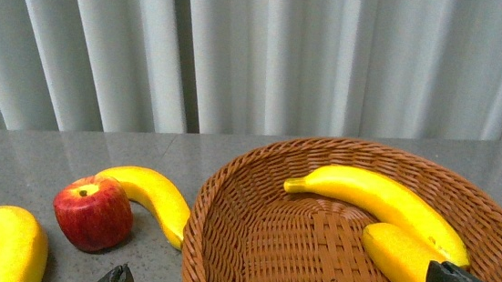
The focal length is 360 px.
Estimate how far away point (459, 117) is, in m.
0.615
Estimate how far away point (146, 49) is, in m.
0.607
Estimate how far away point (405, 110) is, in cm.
61.2
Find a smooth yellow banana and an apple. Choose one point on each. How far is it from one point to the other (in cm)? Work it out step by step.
Smooth yellow banana: pixel (364, 188), depth: about 36.6 cm
Apple: pixel (91, 206), depth: about 32.4 cm
Difference in the image plane: about 26.0 cm
Depth difference = 36.6 - 32.4 = 4.2 cm
Distance = sqrt(difference in the image plane^2 + depth difference^2) = sqrt(26.0^2 + 4.2^2) = 26.3 cm
